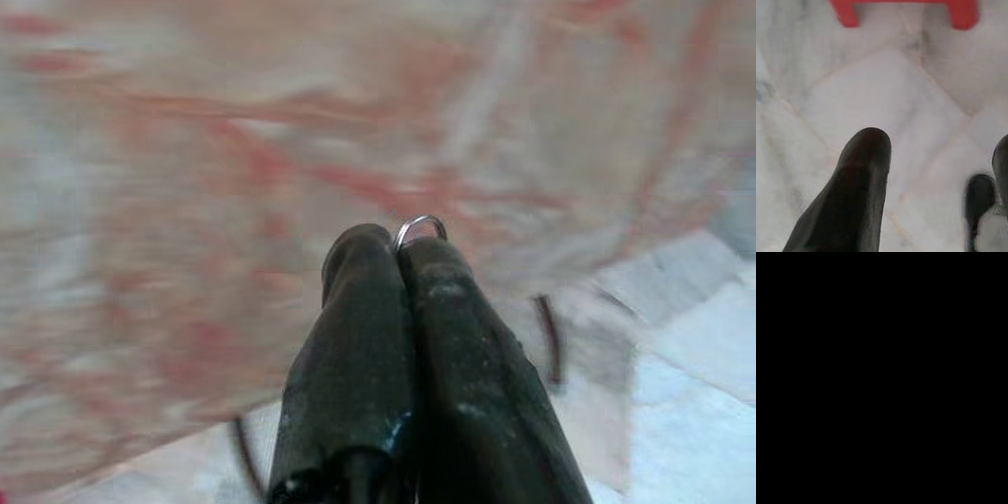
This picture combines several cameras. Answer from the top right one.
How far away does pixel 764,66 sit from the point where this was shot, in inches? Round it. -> roughly 31 in
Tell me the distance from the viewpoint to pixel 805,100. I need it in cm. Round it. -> roughly 74 cm
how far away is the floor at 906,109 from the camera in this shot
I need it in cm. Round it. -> roughly 67 cm
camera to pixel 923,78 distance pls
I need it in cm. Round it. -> roughly 67 cm
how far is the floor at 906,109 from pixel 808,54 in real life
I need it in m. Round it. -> roughly 0.29 m
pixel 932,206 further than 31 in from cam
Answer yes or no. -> no
